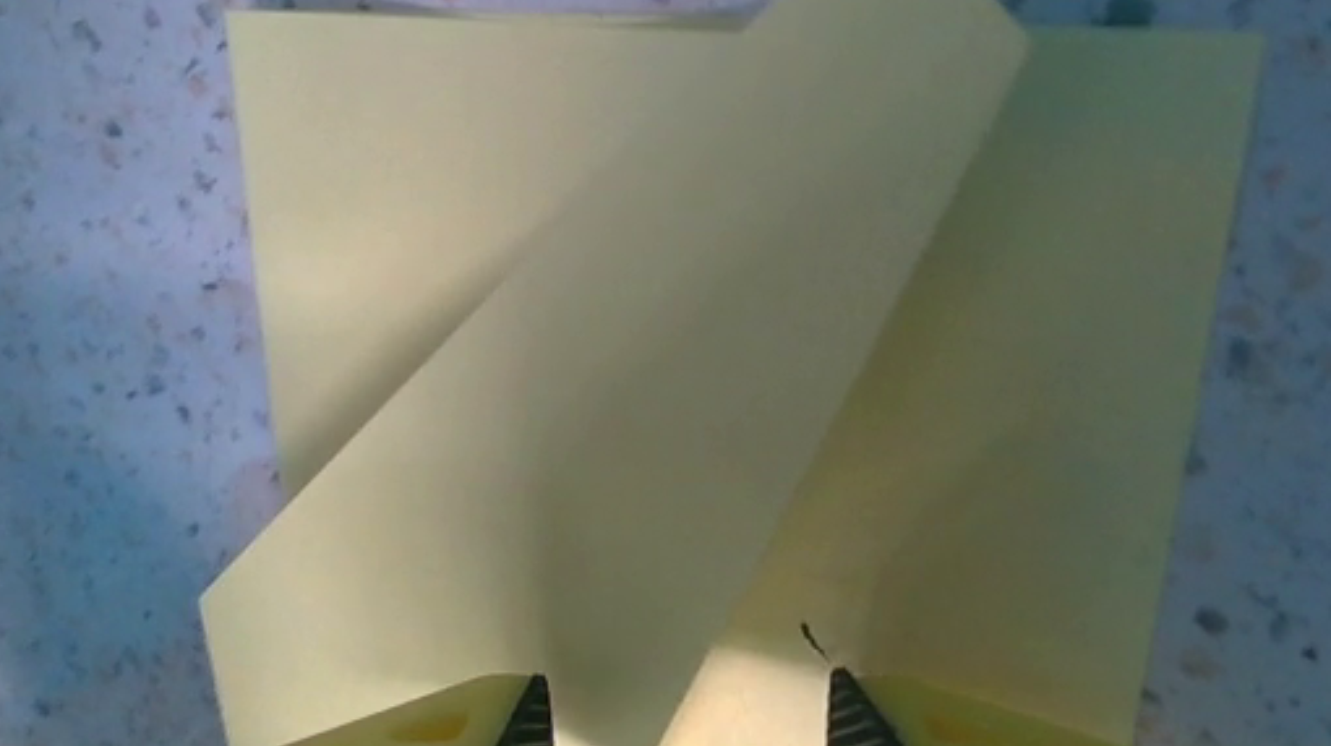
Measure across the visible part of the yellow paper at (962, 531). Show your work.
Actual size ~ 3.0 cm
Edges: (821, 456), (1150, 632)
Apparent size = sqrt((1150 - 821)**2 + (632 - 456)**2) = 373 px
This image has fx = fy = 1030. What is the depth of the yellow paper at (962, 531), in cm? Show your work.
Distance = focal length * actual size / apparent size = 1030 * 3.0 / 373 = 8.3 cm
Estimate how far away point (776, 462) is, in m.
0.087
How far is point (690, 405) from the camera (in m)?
0.088
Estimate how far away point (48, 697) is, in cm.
16.2
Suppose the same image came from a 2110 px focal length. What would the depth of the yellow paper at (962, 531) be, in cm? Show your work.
Distance = focal length * actual size / apparent size = 2110 * 3.0 / 373 = 17.0 cm
